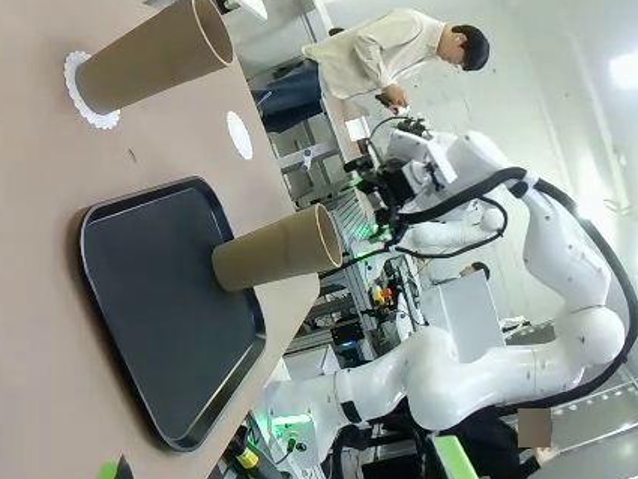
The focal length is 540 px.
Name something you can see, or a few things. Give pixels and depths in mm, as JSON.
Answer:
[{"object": "bare coaster", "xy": [242, 137], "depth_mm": 992}]

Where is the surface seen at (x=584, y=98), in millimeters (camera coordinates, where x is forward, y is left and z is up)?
(4029, -2194, 1170)

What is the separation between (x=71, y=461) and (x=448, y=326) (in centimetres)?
239.5

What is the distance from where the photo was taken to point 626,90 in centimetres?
334.9

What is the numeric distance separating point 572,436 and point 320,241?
13.230 feet

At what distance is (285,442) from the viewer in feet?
3.337

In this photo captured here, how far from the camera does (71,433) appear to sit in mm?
375

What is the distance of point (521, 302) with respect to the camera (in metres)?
4.803

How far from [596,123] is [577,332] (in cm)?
370.6

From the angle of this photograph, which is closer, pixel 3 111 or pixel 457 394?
pixel 3 111

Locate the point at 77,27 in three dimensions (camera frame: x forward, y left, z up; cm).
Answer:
(54.9, 27.3, 24.5)

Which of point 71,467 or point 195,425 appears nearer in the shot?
point 71,467

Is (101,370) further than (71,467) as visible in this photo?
Yes

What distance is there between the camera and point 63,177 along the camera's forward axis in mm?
463

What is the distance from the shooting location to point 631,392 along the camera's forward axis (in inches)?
159.60

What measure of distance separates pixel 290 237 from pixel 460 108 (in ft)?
15.685

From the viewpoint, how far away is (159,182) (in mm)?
642

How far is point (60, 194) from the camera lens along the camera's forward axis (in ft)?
1.490
